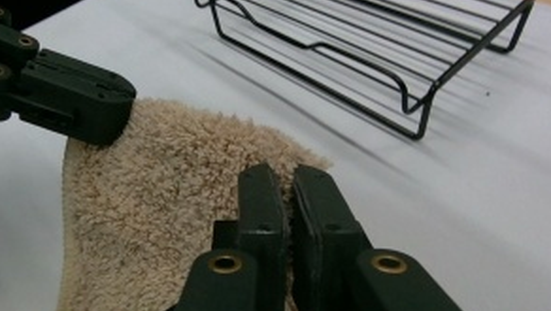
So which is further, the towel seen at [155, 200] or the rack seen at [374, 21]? I'd go with the rack.
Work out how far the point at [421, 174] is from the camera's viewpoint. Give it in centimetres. Its depth is about 24.3 centimetres.
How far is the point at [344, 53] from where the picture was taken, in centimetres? Its depth is about 32.5 centimetres.
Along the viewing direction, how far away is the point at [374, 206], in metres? Looks like 0.232 metres.
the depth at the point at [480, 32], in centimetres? 32.1 centimetres or so.
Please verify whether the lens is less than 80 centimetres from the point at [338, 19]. Yes.
